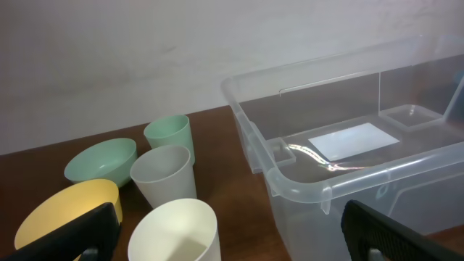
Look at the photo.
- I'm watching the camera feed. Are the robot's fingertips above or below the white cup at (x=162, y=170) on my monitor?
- The robot's fingertips appear below the white cup at (x=162, y=170) in the photo.
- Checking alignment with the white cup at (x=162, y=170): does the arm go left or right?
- My answer: left.
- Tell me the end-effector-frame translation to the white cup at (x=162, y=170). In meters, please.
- In the end effector's own frame, reaching the white cup at (x=162, y=170) takes a move of 0.100 meters left, 0.124 meters down and 0.202 meters forward.
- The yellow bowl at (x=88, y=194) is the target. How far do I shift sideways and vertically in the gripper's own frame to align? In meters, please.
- The gripper should go 0.211 meters left and 0.161 meters down.
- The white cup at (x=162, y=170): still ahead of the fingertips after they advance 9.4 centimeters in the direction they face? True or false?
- True.
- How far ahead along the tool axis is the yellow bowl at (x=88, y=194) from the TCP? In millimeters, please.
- I'd say 193 millimeters.
